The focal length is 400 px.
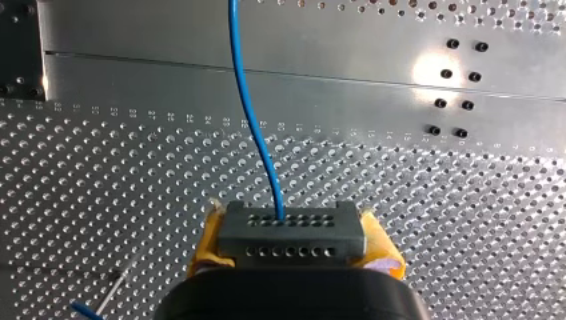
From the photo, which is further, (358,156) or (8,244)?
(8,244)

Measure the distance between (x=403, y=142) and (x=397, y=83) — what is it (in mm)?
65

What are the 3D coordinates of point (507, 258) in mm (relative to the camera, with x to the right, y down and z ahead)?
(271, 106, 491)

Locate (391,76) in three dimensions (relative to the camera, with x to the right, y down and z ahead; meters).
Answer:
(0.112, -0.099, 0.422)

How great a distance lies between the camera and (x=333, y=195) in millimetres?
465

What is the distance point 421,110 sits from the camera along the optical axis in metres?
0.433

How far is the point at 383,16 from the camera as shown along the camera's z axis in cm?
40.4

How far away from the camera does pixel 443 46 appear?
41.3 centimetres

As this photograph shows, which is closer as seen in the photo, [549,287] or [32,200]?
[32,200]

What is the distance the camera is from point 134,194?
1.514ft

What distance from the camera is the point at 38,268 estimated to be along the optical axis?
495 millimetres

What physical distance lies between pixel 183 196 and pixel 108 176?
0.283 ft

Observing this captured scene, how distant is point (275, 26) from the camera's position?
0.406 metres

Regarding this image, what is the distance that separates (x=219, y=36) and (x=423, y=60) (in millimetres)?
212

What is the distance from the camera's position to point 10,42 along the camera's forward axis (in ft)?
1.331

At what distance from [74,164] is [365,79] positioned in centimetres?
33.3

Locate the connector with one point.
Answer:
(291, 242)

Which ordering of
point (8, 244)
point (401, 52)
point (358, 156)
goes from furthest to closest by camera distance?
point (8, 244) → point (358, 156) → point (401, 52)
